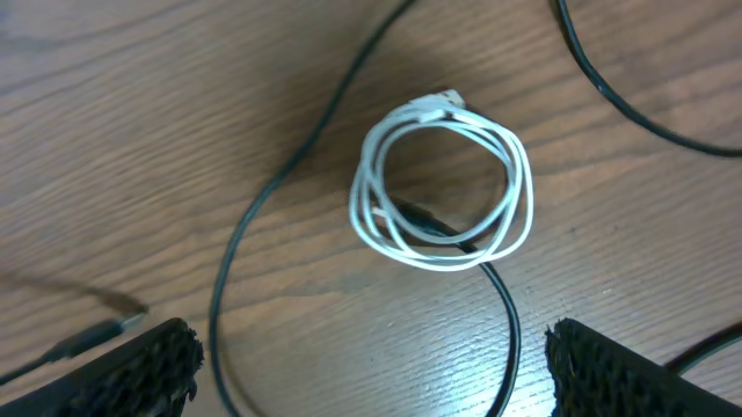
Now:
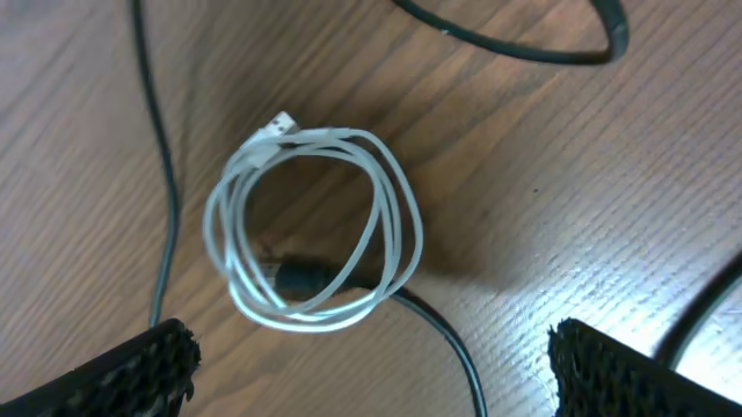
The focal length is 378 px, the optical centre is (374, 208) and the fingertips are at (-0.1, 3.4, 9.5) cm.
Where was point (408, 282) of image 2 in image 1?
[502, 257]
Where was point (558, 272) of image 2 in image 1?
[608, 292]
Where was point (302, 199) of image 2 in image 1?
[434, 162]
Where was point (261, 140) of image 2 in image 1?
[431, 103]
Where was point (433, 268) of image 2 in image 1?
[517, 254]
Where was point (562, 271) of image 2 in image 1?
[612, 292]
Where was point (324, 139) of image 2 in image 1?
[476, 124]
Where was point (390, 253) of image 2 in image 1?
[502, 233]
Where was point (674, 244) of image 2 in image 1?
[696, 302]
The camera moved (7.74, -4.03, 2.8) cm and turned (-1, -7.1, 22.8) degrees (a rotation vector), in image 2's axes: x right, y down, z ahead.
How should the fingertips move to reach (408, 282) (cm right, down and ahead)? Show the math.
Same point in image 1: (502, 257)
Lens distortion: small
Without the rotation = (502, 257) rotated by (1, 7.1, -22.8) degrees = (564, 187)
Shift in x = 564 - 408 = 156 px
Pixels from centre = 564 - 374 = 190 px
Depth = (focal length · move right - pixels from centre · move ahead) / shift = (378 · 7.74 - 190 · 2.8) / 156 = (2925.72 - 532) / 156 = 2393.72 / 156 = 15.3 cm
Right of the camera = (x - centre x) · depth / focal length = (408 - 374) · 15.3 / 378 = 1.4 cm
Down from the camera = (y - centre y) · depth / focal length = (282 - 208) · 15.3 / 378 = 3.0 cm
From the fingertips = (right, down, depth) - fingertips = (1.4, 3.0, 15.3) - (-0.1, 3.4, 9.5) = (1.5, -0.4, 5.8) cm
Between the fingers? no
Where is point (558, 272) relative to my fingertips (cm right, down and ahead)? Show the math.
Same point in image 1: (608, 292)
Lens distortion: small
Without the rotation = (608, 292) rotated by (1, 7.1, -22.8) degrees = (692, 177)
Shift in x = 692 - 558 = 134 px
Pixels from centre = 692 - 374 = 318 px
Depth = (focal length · move right - pixels from centre · move ahead) / shift = (378 · 7.74 - 318 · 2.8) / 134 = (2925.72 - 890.4) / 134 = 2035.32 / 134 = 15.2 cm
Right of the camera = (x - centre x) · depth / focal length = (558 - 374) · 15.2 / 378 = 7.4 cm
Down from the camera = (y - centre y) · depth / focal length = (272 - 208) · 15.2 / 378 = 2.6 cm
From the fingertips = (right, down, depth) - fingertips = (7.4, 2.6, 15.2) - (-0.1, 3.4, 9.5) = (7.5, -0.8, 5.7) cm
Between the fingers? no
